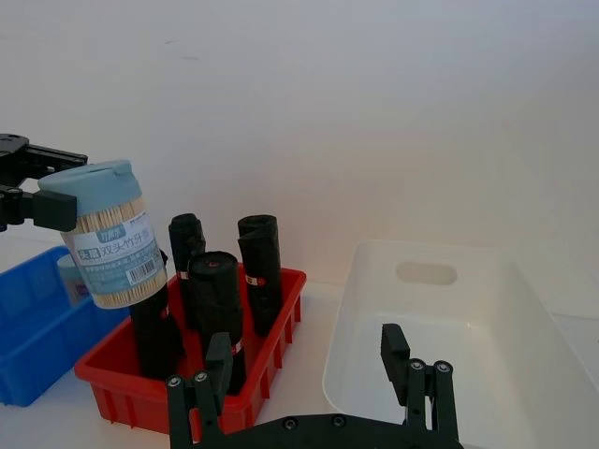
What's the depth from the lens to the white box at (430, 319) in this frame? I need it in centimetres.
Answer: around 51.0 cm
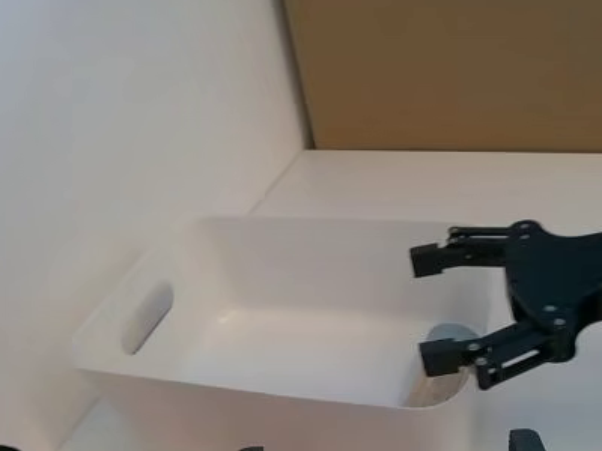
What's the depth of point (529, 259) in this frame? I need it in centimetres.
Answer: around 30.8 cm
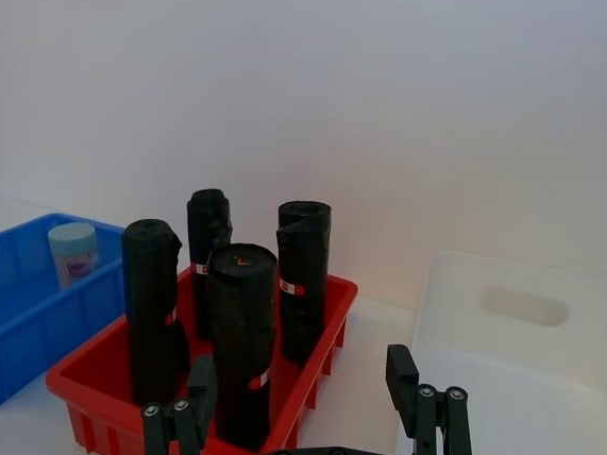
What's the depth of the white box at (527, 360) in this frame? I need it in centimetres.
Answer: around 42.5 cm
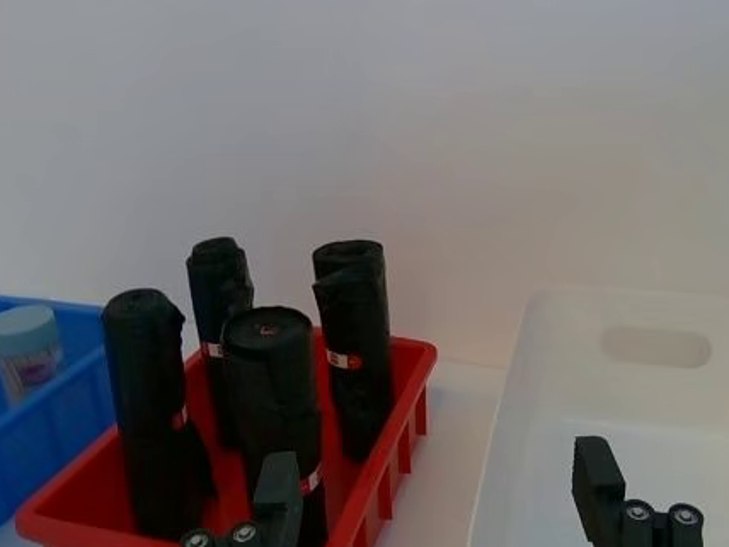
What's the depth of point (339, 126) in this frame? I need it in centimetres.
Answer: around 57.5 cm
